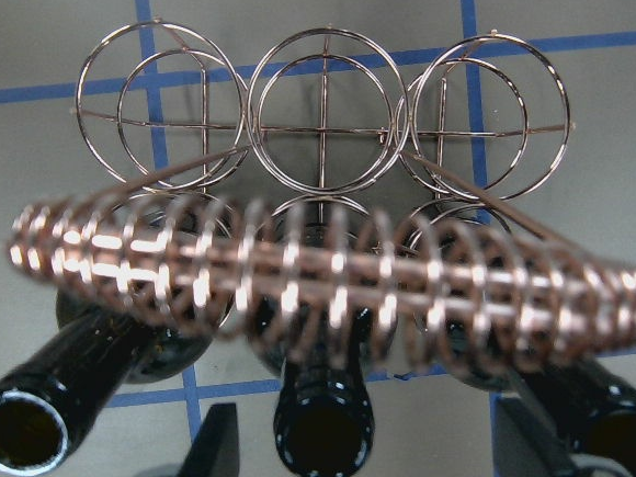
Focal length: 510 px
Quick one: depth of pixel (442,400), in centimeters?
Roughly 40.7 cm from the viewpoint.

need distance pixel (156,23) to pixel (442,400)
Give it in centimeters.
Estimated: 36.1 cm.

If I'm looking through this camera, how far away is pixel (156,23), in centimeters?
I'd estimate 37.1 cm.

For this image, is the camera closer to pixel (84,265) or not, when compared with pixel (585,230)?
Yes

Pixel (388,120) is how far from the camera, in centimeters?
Roughly 38.1 cm from the viewpoint.

